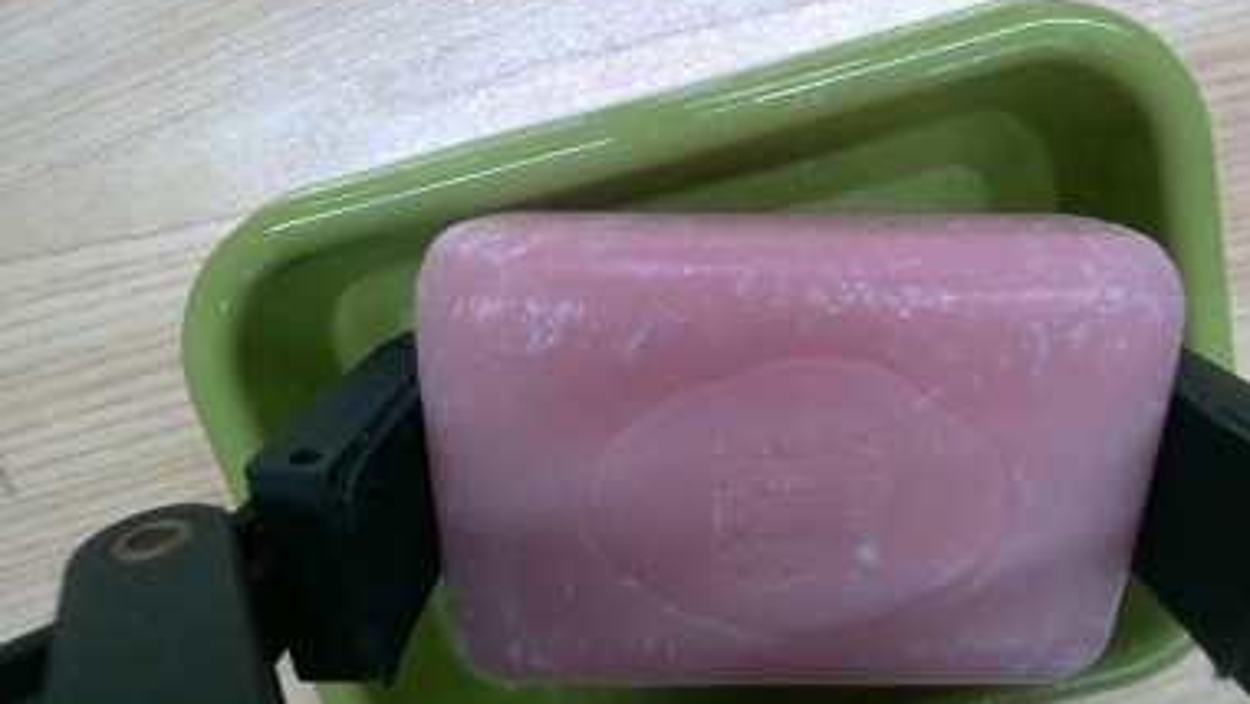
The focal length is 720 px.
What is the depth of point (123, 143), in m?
0.118
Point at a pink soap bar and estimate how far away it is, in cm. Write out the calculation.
Pixel: (797, 422)
Opposite edges: (432, 449), (1152, 449)
Size in pixels = 1152 - 432 = 720 px
Real size: about 6.8 cm
Distance from the camera = focal length * real size / size in pixels = 720 * 6.8 / 720 = 6.8 cm
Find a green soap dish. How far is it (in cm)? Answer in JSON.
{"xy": [1014, 106], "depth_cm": 9.7}
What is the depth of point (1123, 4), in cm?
11.5
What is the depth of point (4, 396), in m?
0.127
